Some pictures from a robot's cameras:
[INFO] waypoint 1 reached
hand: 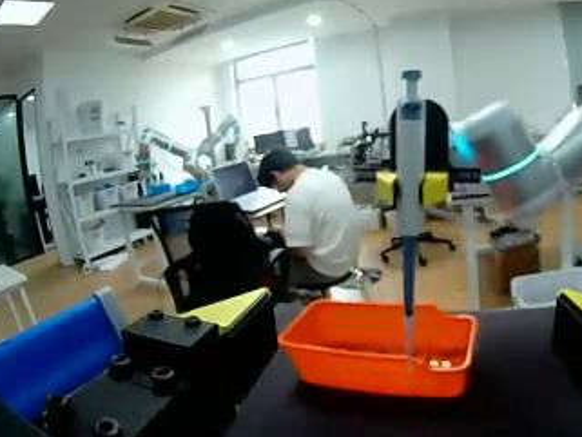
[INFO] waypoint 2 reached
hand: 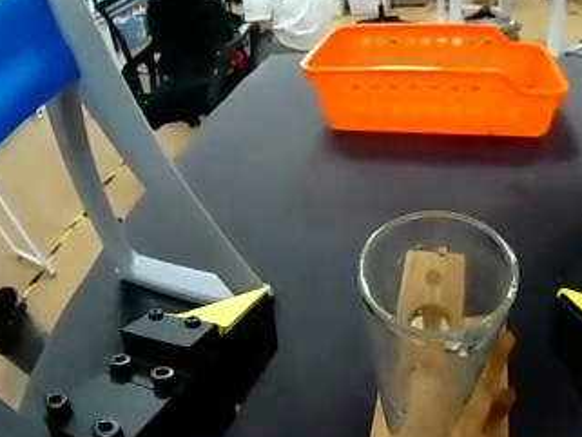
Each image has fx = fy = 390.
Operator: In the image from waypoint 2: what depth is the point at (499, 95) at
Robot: around 0.33 m
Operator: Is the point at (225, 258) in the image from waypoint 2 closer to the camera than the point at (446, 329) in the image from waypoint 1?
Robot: yes
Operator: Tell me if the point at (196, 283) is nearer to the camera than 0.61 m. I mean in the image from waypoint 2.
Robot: yes
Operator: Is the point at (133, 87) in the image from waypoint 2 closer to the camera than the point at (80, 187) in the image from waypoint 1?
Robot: yes
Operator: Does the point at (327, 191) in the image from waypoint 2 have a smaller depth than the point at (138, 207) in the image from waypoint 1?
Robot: yes
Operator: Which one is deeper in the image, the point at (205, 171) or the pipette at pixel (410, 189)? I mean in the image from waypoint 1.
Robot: the point at (205, 171)
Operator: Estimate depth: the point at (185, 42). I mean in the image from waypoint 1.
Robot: around 4.55 m
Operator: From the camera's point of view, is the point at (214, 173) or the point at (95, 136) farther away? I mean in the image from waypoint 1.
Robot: the point at (95, 136)
